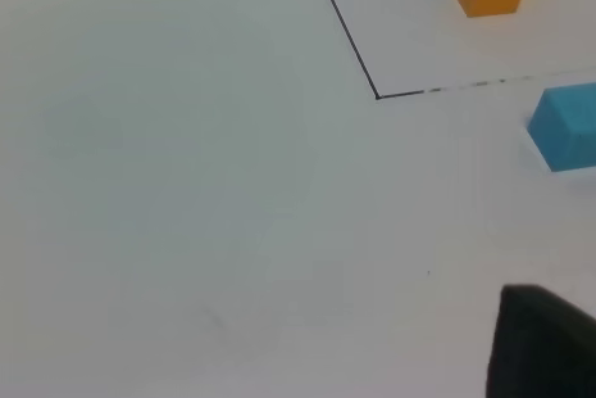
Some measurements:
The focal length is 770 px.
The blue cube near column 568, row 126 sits 43.1 cm from the gripper's fingertips.
